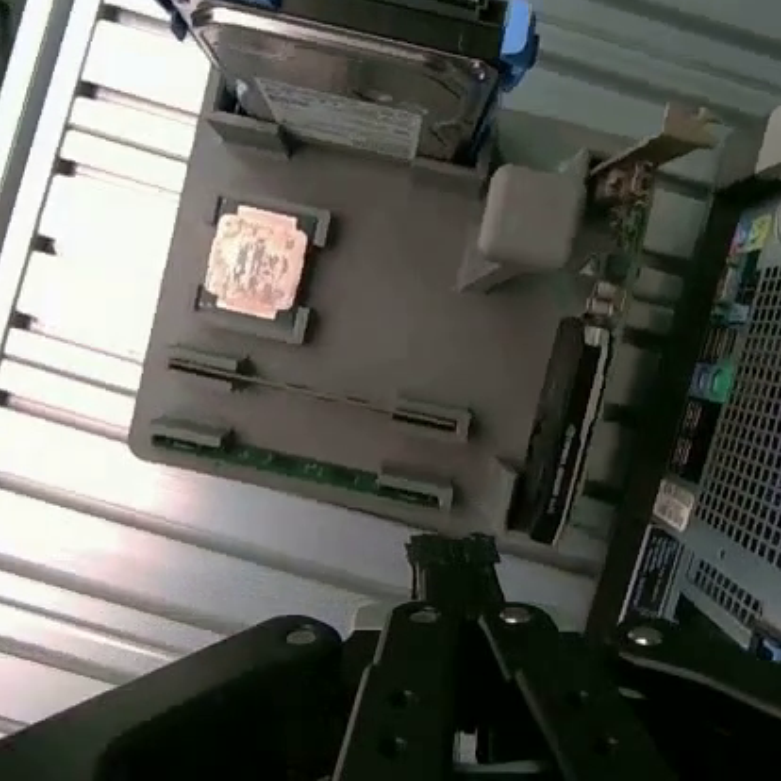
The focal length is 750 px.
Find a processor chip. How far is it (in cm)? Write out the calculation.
Pixel: (259, 251)
Endpoints: (243, 312), (268, 211)
Size in pixels = √((268 − 243)² + (312 − 211)²) = 104 px
Real size ≈ 4.9 cm
Distance = focal length × real size ÷ size in pixels = 750 × 4.9 ÷ 104 = 35.3 cm
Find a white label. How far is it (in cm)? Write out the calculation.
Pixel: (317, 116)
Endpoints: (269, 105), (418, 138)
Size in pixels = √((418 − 269)² + (138 − 105)²) = 153 px
Real size ≈ 6.1 cm
Distance = focal length × real size ÷ size in pixels = 750 × 6.1 ÷ 153 = 29.9 cm
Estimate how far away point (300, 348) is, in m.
0.361
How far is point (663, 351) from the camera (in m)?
0.364
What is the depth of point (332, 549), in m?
0.370
